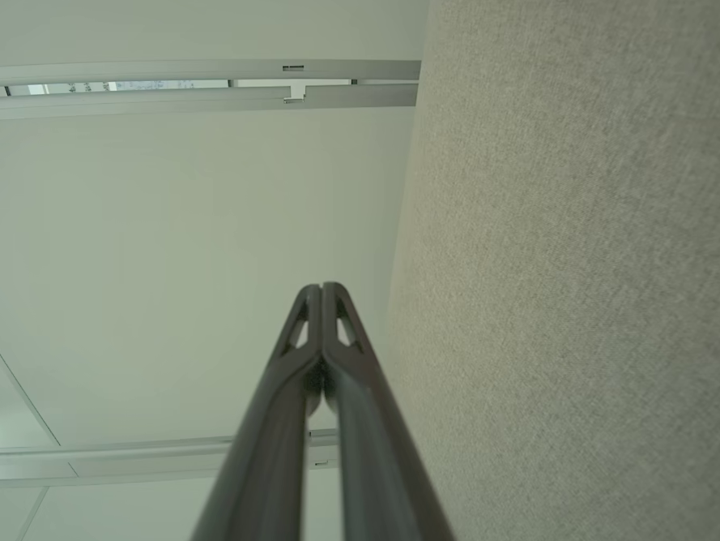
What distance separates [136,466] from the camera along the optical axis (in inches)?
44.56

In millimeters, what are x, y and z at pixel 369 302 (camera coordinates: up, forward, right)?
(-77, 974, 21)

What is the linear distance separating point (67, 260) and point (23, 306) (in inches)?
6.98

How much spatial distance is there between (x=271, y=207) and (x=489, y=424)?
2.022 feet

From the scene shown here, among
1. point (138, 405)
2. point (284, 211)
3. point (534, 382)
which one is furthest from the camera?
point (138, 405)

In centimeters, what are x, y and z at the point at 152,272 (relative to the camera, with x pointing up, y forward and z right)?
(-0.6, 81.4, -44.8)

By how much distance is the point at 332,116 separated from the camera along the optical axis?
713 millimetres

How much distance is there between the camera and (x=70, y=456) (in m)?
1.080

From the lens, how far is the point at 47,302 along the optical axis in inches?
31.54

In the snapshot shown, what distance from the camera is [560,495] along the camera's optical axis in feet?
0.707

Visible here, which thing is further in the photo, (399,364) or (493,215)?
(399,364)

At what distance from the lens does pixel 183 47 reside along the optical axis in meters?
0.606

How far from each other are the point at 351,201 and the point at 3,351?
904 millimetres

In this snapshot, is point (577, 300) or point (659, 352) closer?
point (659, 352)

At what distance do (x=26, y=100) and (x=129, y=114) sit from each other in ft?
0.532

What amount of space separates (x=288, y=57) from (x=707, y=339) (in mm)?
672

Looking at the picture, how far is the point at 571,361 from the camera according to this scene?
7.89 inches

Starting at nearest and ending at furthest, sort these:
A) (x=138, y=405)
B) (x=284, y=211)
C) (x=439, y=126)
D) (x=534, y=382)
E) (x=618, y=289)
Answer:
1. (x=618, y=289)
2. (x=534, y=382)
3. (x=439, y=126)
4. (x=284, y=211)
5. (x=138, y=405)

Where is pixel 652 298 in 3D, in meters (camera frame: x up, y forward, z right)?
(-0.010, 0.158, 0.106)

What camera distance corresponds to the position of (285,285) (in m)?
0.902

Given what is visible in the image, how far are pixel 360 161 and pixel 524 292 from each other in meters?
0.588

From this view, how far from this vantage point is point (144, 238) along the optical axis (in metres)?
0.767

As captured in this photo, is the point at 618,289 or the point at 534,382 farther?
the point at 534,382
